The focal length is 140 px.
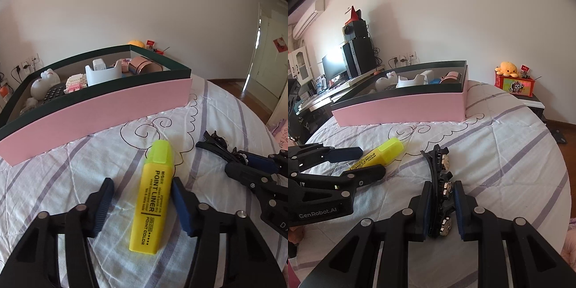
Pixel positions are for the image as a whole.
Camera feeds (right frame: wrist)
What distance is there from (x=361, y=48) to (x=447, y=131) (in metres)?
1.30

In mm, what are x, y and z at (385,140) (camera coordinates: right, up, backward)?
(-67, 5, -190)

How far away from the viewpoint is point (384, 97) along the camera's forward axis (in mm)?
197

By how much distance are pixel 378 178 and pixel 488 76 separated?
1311 mm

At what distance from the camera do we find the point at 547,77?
0.87 meters

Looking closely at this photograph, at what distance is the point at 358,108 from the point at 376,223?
0.22m

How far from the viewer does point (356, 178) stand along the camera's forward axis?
111 mm

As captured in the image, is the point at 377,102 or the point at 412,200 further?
the point at 377,102

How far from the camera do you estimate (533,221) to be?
7.3cm

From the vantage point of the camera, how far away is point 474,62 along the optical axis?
3.426 ft

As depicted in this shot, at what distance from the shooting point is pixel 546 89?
3.120ft

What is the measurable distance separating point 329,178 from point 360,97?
0.17 metres

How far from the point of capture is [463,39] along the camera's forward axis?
3.007 ft

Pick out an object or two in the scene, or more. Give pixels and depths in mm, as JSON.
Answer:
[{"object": "black hair clip", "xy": [441, 177], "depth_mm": 116}, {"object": "red box", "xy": [514, 85], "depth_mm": 891}, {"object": "yellow plush toy", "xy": [508, 68], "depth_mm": 830}]

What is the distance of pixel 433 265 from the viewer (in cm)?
6.7

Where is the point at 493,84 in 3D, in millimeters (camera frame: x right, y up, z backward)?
(581, 584, -1133)

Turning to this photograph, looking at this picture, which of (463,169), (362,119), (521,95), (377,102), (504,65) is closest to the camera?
(463,169)

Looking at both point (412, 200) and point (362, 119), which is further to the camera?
point (362, 119)
